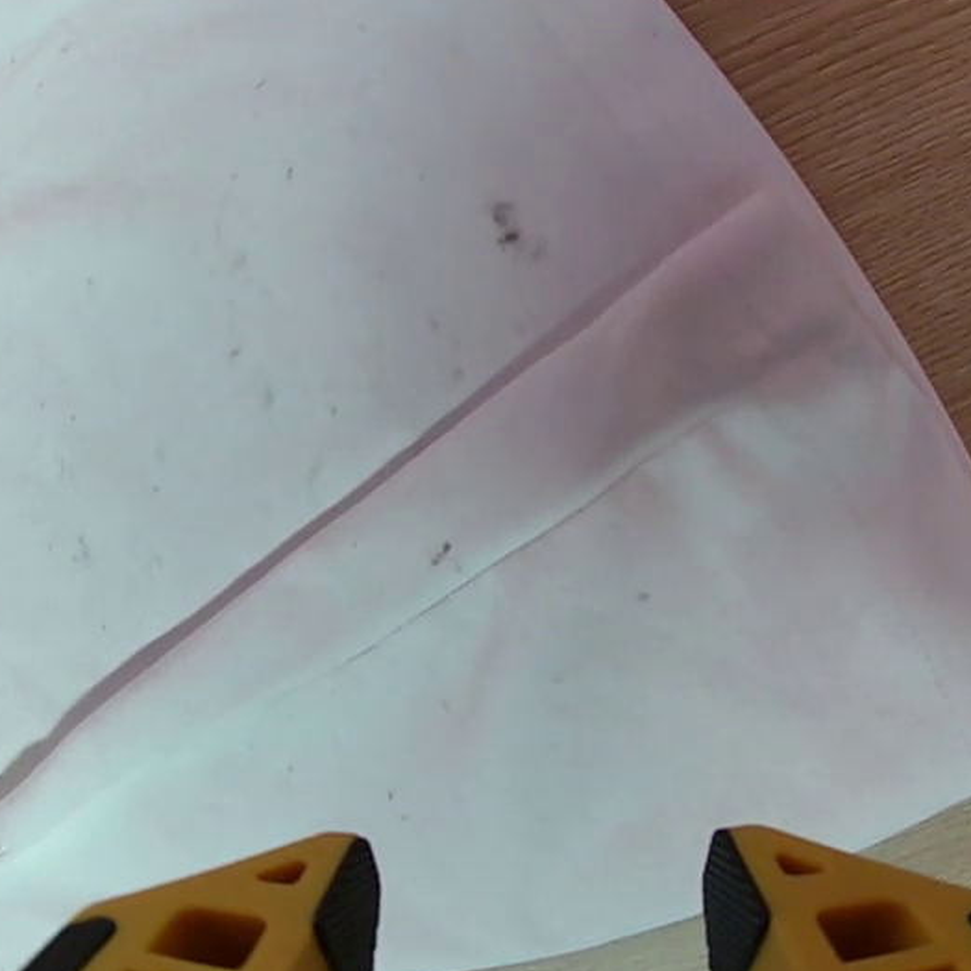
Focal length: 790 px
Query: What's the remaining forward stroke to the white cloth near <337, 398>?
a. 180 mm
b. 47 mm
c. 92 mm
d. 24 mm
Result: c
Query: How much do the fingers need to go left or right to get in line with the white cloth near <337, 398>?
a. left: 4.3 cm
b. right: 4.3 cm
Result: a
